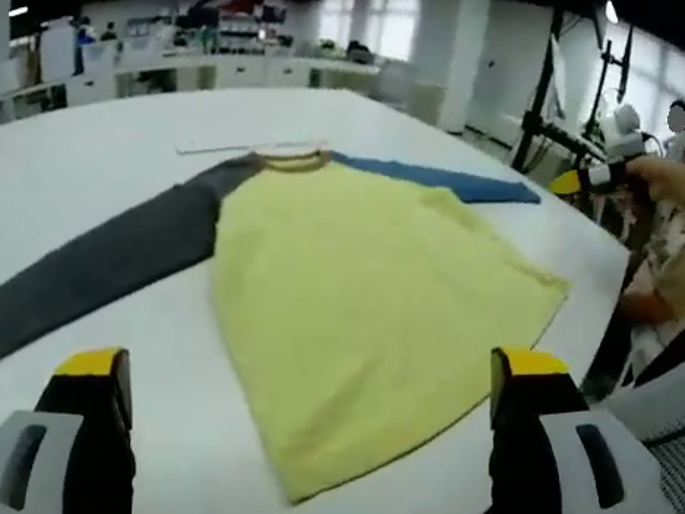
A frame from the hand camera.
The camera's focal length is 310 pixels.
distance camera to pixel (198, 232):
11.4 in
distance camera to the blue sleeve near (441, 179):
20.3 in
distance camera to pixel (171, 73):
145.4 in
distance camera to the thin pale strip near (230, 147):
18.8 in
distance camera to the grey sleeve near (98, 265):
8.7 in
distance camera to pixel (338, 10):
201.8 in
